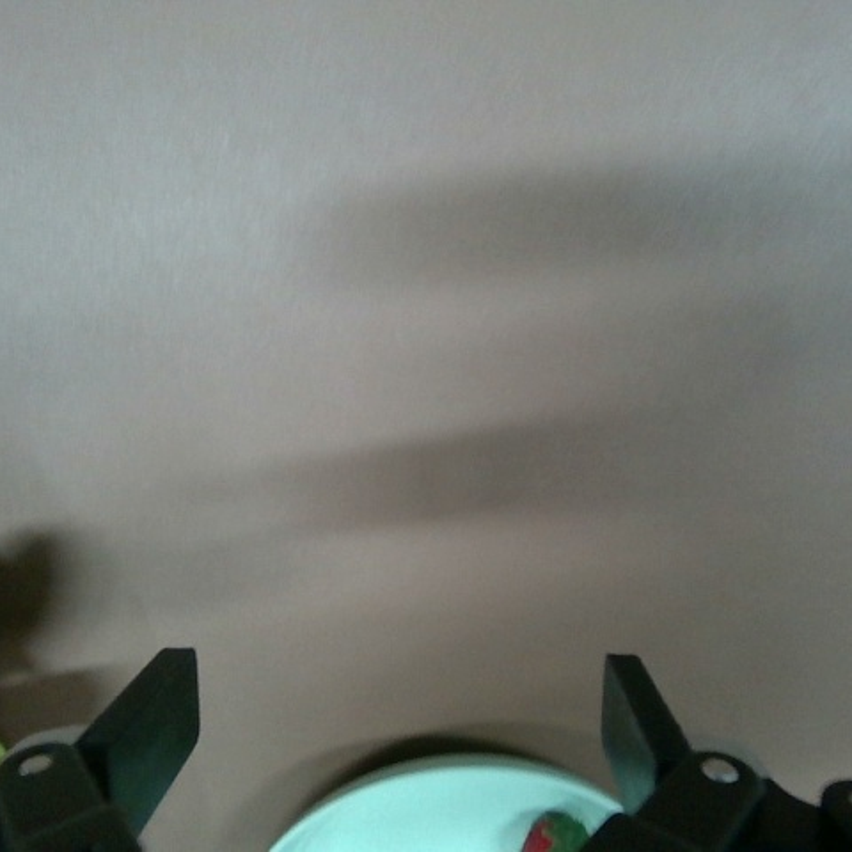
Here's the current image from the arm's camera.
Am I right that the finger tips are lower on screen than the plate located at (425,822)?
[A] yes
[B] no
B
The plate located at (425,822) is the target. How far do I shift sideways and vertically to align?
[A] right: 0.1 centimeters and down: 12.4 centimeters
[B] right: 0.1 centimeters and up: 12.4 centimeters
A
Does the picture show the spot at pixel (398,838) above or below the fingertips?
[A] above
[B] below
B
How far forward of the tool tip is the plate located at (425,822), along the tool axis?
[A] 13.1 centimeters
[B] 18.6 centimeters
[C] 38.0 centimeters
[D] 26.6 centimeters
A
